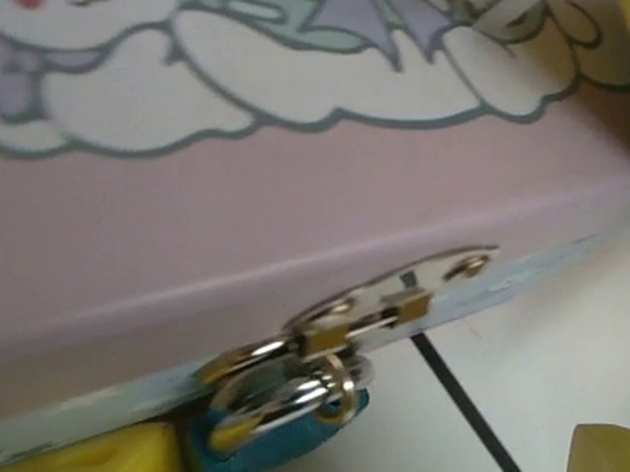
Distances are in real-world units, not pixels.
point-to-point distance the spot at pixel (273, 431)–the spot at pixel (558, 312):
0.09 metres
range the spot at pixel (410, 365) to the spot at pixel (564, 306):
0.05 metres
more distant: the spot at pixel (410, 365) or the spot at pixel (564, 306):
the spot at pixel (564, 306)
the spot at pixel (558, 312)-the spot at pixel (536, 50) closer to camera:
the spot at pixel (536, 50)
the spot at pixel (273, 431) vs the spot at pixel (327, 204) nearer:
the spot at pixel (327, 204)
